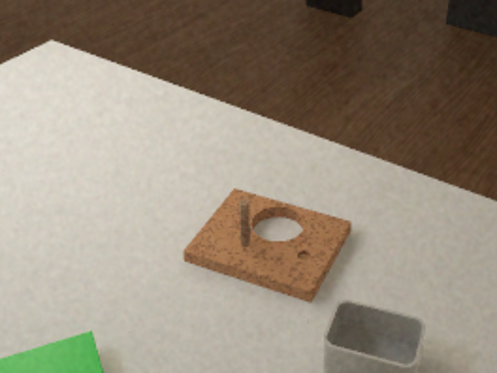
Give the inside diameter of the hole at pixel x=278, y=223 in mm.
47
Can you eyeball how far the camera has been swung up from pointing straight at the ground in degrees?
52
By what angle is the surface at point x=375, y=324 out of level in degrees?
89
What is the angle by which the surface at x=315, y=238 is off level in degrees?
1
